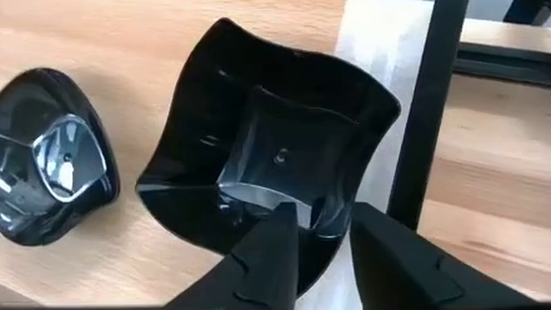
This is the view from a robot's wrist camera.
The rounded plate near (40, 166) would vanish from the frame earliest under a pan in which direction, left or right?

Right.

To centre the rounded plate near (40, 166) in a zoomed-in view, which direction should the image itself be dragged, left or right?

Right.

